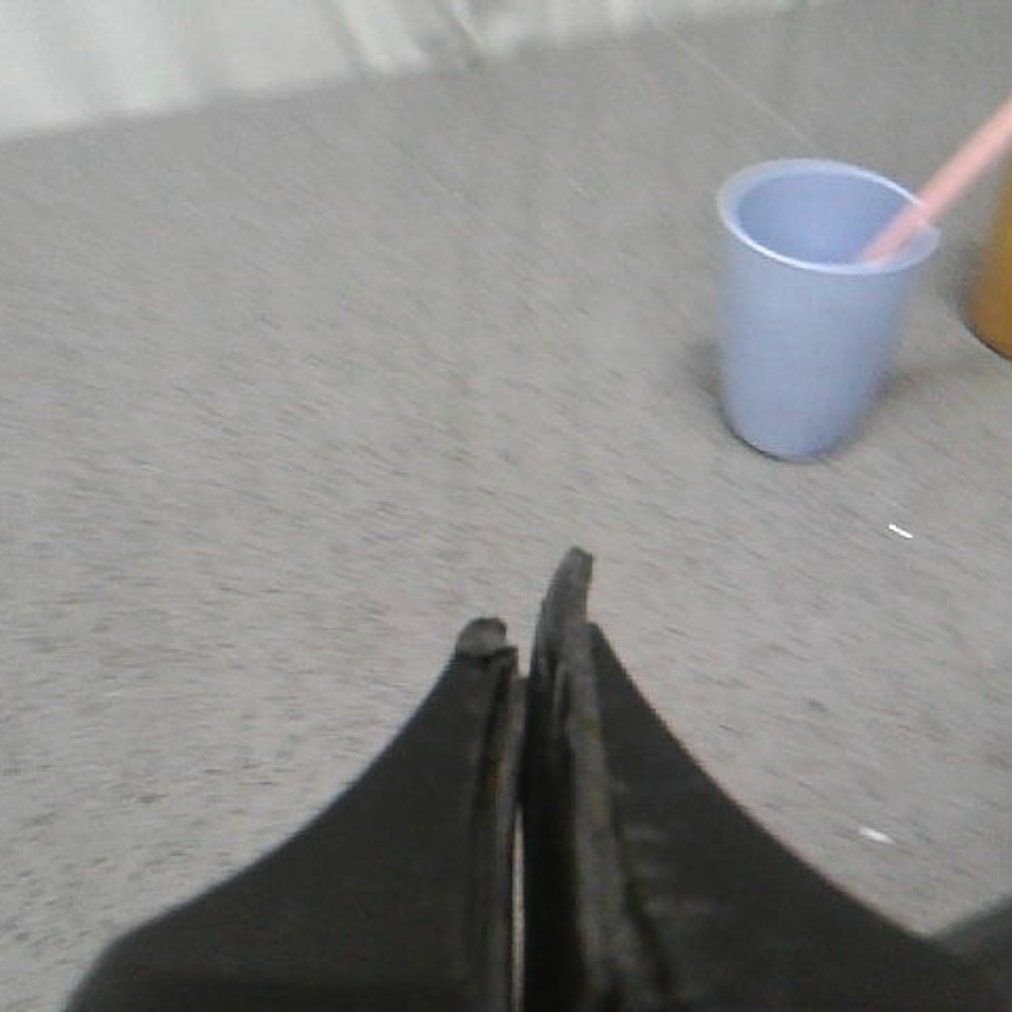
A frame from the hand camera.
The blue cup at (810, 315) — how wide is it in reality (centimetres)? approximately 6.7 centimetres
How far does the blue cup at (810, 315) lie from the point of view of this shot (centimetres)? approximately 38.5 centimetres
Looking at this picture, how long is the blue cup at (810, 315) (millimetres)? approximately 117 millimetres
